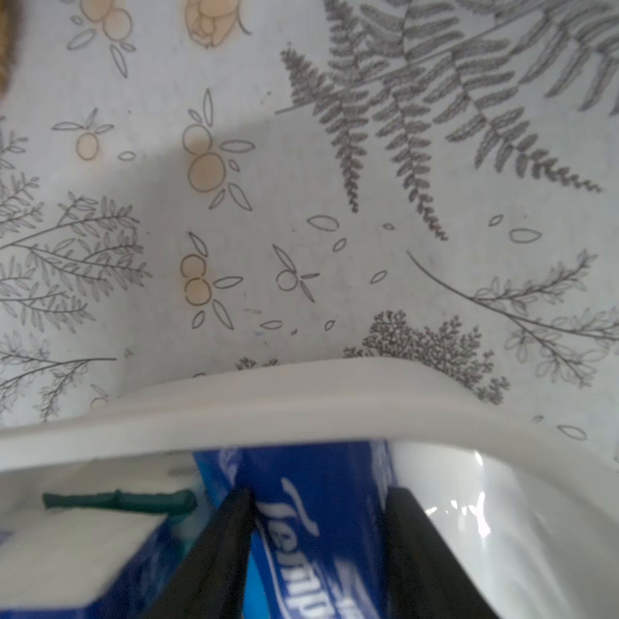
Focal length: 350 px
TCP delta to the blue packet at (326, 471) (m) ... right: 0.001, then up: 0.024, then back: 0.009
